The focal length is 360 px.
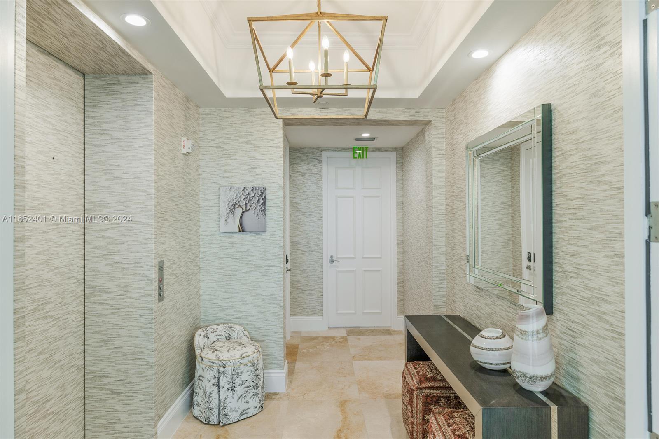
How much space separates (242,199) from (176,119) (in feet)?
2.70

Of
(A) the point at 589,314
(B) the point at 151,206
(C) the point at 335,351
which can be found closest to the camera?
(A) the point at 589,314

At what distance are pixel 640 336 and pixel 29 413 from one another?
2562 mm

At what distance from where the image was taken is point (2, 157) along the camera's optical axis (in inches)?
43.9

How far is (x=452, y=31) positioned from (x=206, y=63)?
1.60m

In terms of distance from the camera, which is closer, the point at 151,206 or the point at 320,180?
the point at 151,206

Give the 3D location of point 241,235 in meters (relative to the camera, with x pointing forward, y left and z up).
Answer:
(3.14, 0.77, -0.14)

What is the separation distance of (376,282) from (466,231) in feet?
8.12

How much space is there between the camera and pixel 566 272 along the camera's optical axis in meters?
1.61

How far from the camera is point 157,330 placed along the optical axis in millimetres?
2291

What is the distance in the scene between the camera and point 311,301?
4.94 m

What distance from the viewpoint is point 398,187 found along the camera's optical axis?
4965mm

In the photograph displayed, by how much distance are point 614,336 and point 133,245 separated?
8.05ft

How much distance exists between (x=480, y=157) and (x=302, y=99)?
4.73 ft

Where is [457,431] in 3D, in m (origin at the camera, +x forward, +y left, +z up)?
(1.69, -0.60, -1.00)

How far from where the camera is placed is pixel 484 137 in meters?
2.29

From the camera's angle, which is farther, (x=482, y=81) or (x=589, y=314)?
(x=482, y=81)

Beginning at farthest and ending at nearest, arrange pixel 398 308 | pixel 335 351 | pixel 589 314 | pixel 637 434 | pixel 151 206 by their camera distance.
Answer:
pixel 398 308 > pixel 335 351 > pixel 151 206 > pixel 589 314 > pixel 637 434

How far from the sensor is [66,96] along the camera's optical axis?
206cm

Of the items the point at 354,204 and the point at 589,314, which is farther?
the point at 354,204

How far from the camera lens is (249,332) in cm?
314

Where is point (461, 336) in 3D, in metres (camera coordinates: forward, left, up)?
(2.32, -0.86, -0.76)

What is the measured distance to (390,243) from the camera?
4.97 m
